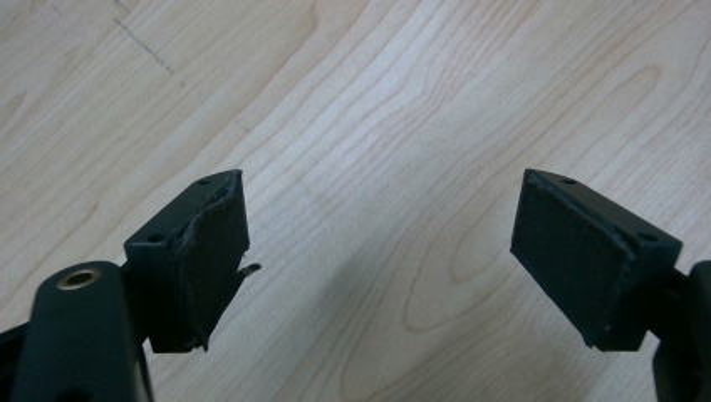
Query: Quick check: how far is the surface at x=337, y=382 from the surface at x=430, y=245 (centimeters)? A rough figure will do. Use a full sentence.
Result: The surface at x=337, y=382 and the surface at x=430, y=245 sit about 5 centimeters from each other.
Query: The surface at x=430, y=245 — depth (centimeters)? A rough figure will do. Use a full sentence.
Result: The camera is separated from the surface at x=430, y=245 by 12 centimeters.
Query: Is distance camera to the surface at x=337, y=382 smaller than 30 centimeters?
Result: Yes
